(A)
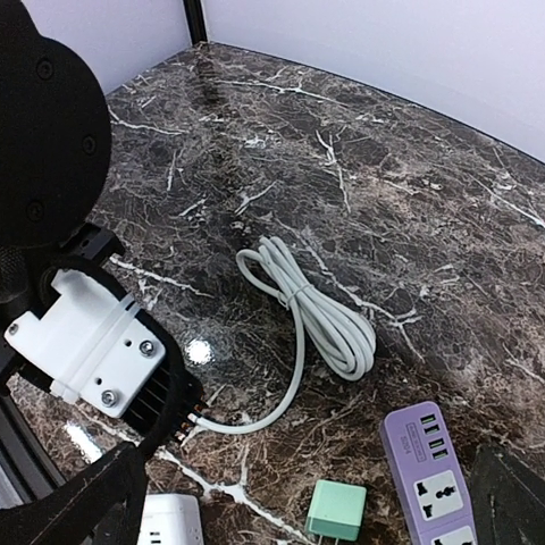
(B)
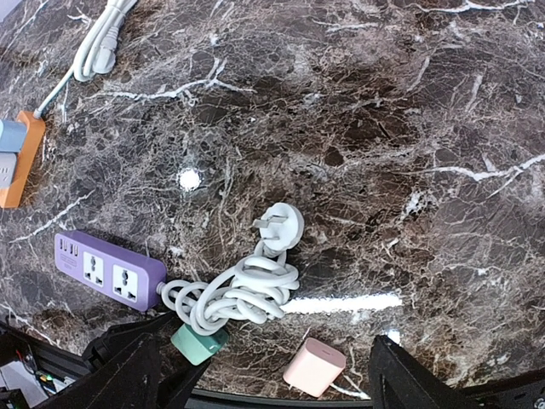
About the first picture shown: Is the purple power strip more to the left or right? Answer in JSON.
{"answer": "right"}

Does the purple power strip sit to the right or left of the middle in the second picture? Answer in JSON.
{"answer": "left"}

